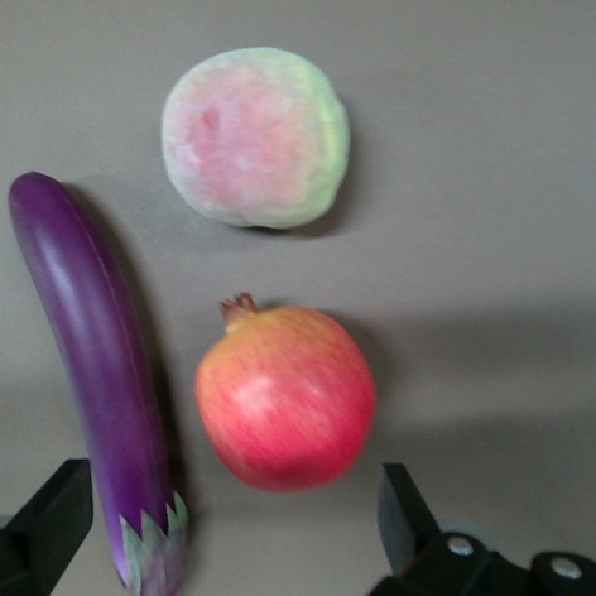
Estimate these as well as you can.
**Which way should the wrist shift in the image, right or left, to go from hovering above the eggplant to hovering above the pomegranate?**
right

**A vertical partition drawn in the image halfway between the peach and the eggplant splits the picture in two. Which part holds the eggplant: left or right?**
left

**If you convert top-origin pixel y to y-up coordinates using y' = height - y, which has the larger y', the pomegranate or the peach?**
the peach

